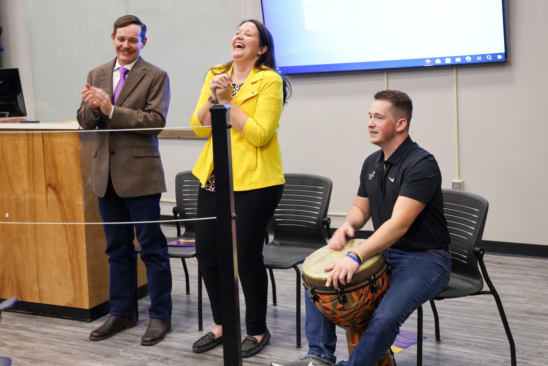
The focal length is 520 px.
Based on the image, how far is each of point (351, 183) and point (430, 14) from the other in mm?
1455

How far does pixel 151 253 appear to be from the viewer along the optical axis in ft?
8.79

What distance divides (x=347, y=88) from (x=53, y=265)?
8.58ft

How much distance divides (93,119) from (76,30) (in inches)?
140

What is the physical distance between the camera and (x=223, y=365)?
2291mm

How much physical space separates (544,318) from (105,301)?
7.88 feet

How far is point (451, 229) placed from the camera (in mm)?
2297

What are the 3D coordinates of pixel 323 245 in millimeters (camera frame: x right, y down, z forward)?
(257, 326, 2736)

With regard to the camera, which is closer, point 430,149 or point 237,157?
point 237,157

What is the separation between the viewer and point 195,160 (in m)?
5.09

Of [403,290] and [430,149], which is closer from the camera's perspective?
[403,290]

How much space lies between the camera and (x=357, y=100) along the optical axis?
4297mm

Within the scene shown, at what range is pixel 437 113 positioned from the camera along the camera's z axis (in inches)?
159

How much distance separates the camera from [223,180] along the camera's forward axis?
5.74ft

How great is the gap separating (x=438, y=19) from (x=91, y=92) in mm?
2644

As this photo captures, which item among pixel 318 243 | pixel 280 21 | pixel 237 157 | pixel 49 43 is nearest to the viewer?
pixel 237 157

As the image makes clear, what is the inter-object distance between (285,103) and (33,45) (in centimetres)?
435

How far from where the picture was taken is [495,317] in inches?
111

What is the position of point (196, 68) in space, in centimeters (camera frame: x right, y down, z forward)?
(-74, -109, 498)

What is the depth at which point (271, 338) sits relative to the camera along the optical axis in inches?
104

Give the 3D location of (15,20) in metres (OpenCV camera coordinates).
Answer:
(-2.89, -1.81, 5.85)

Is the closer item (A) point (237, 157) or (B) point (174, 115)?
(A) point (237, 157)

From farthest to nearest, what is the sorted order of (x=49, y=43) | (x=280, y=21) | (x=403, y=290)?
(x=49, y=43) > (x=280, y=21) > (x=403, y=290)
